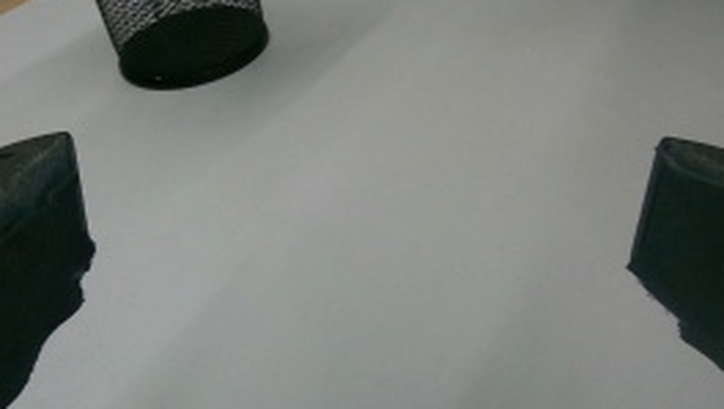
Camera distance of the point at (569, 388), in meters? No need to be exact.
0.15 m.

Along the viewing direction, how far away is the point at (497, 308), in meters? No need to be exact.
0.17 m.

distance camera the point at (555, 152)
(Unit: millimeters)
225 mm.

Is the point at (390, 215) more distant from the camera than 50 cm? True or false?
False.

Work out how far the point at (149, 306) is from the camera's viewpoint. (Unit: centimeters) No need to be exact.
19 cm.

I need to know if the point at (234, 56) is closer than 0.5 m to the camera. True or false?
True.

